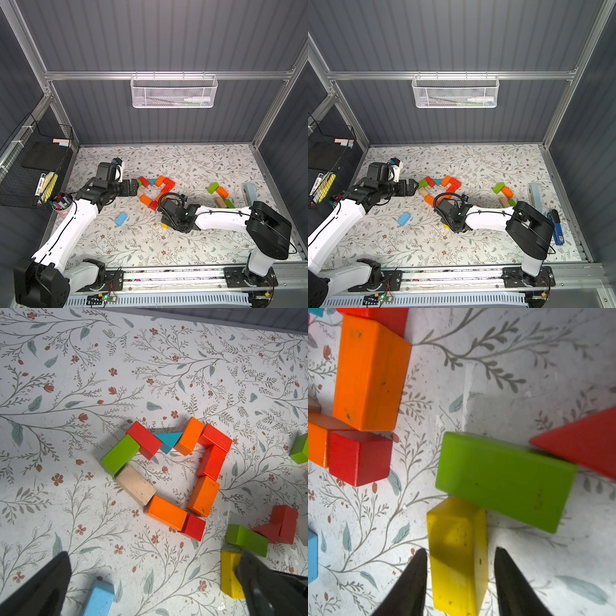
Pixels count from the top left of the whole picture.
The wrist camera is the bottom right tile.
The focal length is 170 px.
I want to know how far the red wedge @ (611,447) is from the camera. [centimetres]
Answer: about 6.2 centimetres
Determine whether the yellow block @ (457,555) is located at a distance greater than 4.6 centimetres from the camera.
Answer: yes
Is the loose green brick @ (504,481) out past 6 centimetres from the camera?
Answer: yes
